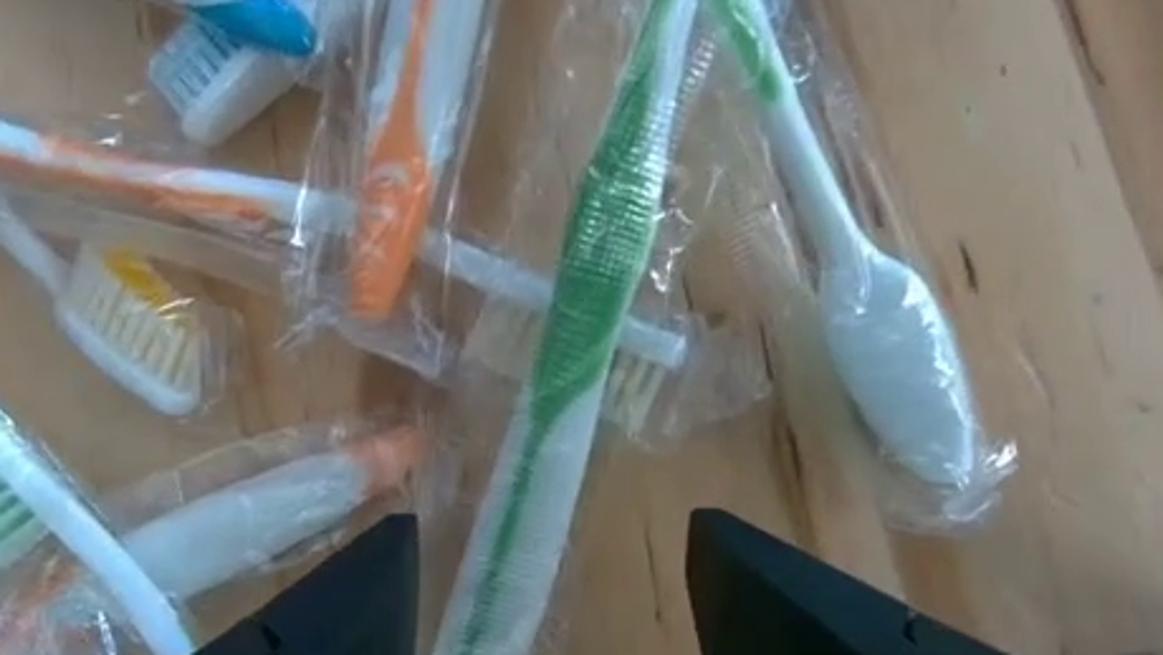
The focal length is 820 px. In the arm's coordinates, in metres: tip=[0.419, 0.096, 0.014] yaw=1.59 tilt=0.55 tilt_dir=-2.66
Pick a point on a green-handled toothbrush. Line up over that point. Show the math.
Green-handled toothbrush: pixel (580, 302)
Going straight down, the gripper lands at: (569, 536)
Offset right in the picture ≈ 0.003 m
Offset up in the picture ≈ 0.031 m
Picture right, in the arm's axes = (cos(yaw), sin(yaw)) = (cos(1.59), sin(1.59)) = (-0.019, 1.000)
Picture up, in the arm's axes = (-sin(yaw), cos(yaw)) = (-1.000, -0.019)
Move = offset right × picture right + offset up × picture up = 0.003 × (-0.019, 1.000) + 0.031 × (-1.000, -0.019) = (-0.031, 0.002) m
Target = tip + move = (0.419, 0.096) + (-0.031, 0.002) = (0.388, 0.098) m
Length of the move = √((-0.031)² + 0.002²) = 0.031 m
Lined up before the move (within 0.02 m)? 0.031 ≥ 0.02, so no
